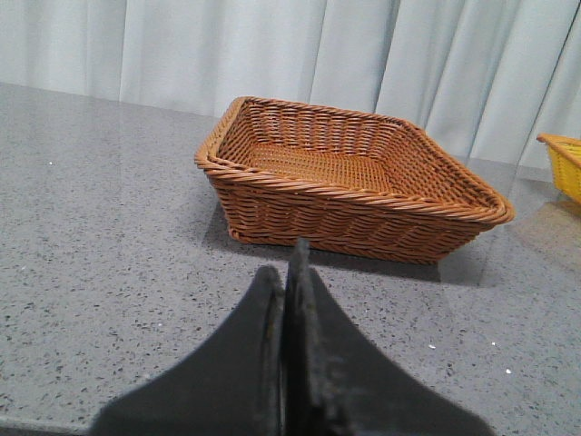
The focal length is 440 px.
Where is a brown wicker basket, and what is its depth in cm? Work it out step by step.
Location: (345, 219)
Endpoints: (195, 163), (510, 202)
Size in pixels = sqrt((510 - 195)^2 + (202 - 163)^2) = 317 px
Real size ≈ 24.0 cm
Depth = focal length * real size / size in pixels = 440 * 24.0 / 317 = 33.3 cm
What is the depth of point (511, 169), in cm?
77.6
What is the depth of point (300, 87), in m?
0.755
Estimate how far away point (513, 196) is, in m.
0.611
